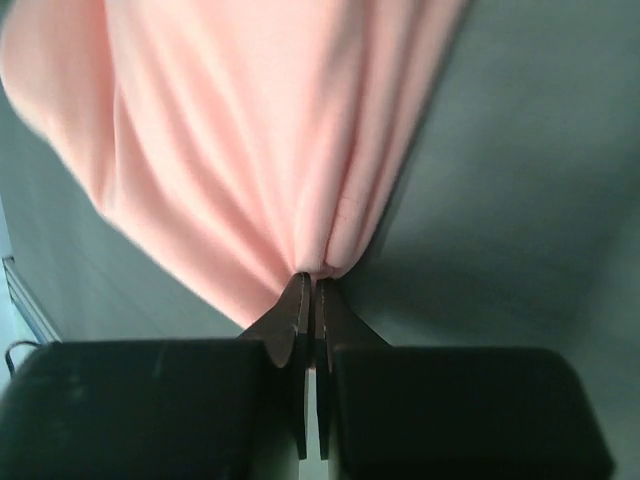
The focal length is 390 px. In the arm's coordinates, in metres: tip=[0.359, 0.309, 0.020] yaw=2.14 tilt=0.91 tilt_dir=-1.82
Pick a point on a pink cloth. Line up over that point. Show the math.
Pink cloth: at (236, 132)
Where the gripper would land: (323, 283)
Offset right in the image ~ -0.042 m
Offset up in the image ~ 0.057 m
Image right, in the arm's axes = (cos(yaw), sin(yaw)) = (cos(2.14), sin(2.14)) = (-0.539, 0.842)
Image up, in the arm's axes = (-sin(yaw), cos(yaw)) = (-0.842, -0.539)
Move = offset right * image right + offset up * image up = -0.042 * (-0.539, 0.842) + 0.057 * (-0.842, -0.539) = (-0.025, -0.066) m
Target = tip + move = (0.359, 0.309) + (-0.025, -0.066) = (0.334, 0.243) m
Length of the move = sqrt((-0.025)**2 + (-0.066)**2) = 0.071 m
Lined up before moving (within 0.02 m)? 0.071 >= 0.02, so no
